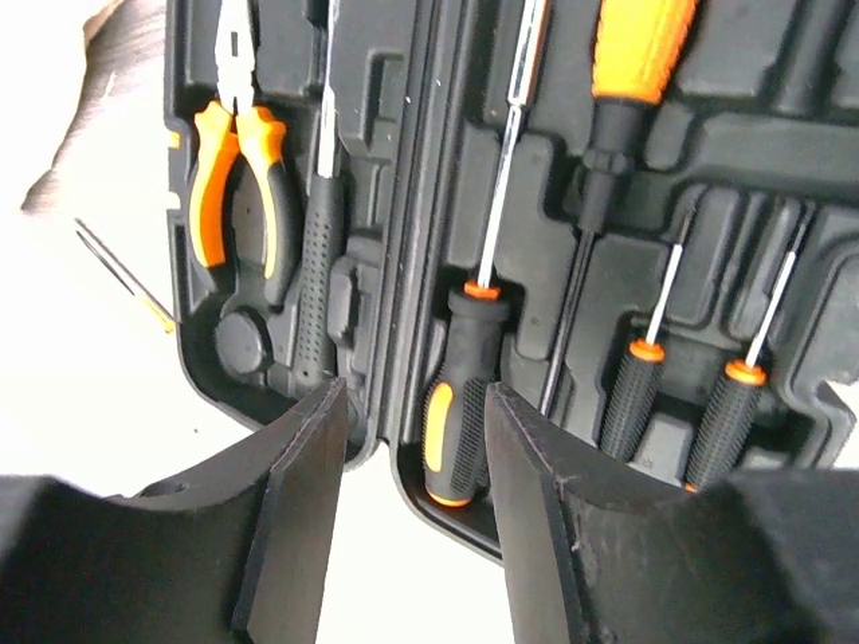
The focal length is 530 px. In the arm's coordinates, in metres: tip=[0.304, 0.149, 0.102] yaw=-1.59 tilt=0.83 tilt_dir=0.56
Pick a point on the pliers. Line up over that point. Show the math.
Pliers: at (258, 137)
Where the gripper would land: (508, 342)
Gap right in the image ≈ -0.121 m
Gap up in the image ≈ 0.084 m
Image right, in the arm's axes = (cos(yaw), sin(yaw)) = (cos(-1.59), sin(-1.59)) = (-0.019, -1.000)
Image up, in the arm's axes = (-sin(yaw), cos(yaw)) = (1.000, -0.019)
Move = gap right × image right + gap up × image up = -0.121 × (-0.019, -1.000) + 0.084 × (1.000, -0.019) = (0.086, 0.119) m
Target = tip + move = (0.304, 0.149) + (0.086, 0.119) = (0.390, 0.268) m
Distance to move = √(0.086² + 0.119²) = 0.147 m
Lined up to begin with (within 0.02 m)? 0.147 ≥ 0.02, so no
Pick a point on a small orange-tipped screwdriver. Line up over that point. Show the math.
Small orange-tipped screwdriver: at (634, 392)
Where the gripper would land: (508, 342)
Gap right in the image ≈ 0.048 m
Gap up in the image ≈ -0.011 m
Image right, in the arm's axes = (cos(yaw), sin(yaw)) = (cos(-1.59), sin(-1.59)) = (-0.019, -1.000)
Image up, in the arm's axes = (-sin(yaw), cos(yaw)) = (1.000, -0.019)
Move = gap right × image right + gap up × image up = 0.048 × (-0.019, -1.000) + (-0.011) × (1.000, -0.019) = (-0.012, -0.048) m
Target = tip + move = (0.304, 0.149) + (-0.012, -0.048) = (0.292, 0.101) m
Distance to move = √((-0.012)² + (-0.048)²) = 0.049 m
Lined up to begin with (within 0.02 m)? 0.049 ≥ 0.02, so no
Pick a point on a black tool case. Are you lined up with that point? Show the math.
Black tool case: at (753, 146)
Where the gripper would land: (508, 342)
Gap right in the image ≈ 0.076 m
Gap up in the image ≈ 0.069 m
Image right, in the arm's axes = (cos(yaw), sin(yaw)) = (cos(-1.59), sin(-1.59)) = (-0.019, -1.000)
Image up, in the arm's axes = (-sin(yaw), cos(yaw)) = (1.000, -0.019)
Move = gap right × image right + gap up × image up = 0.076 × (-0.019, -1.000) + 0.069 × (1.000, -0.019) = (0.068, -0.077) m
Target = tip + move = (0.304, 0.149) + (0.068, -0.077) = (0.372, 0.072) m
Distance to move = √(0.068² + (-0.077)²) = 0.103 m
Lined up (within 0.02 m)? 0.103 ≥ 0.02, so no
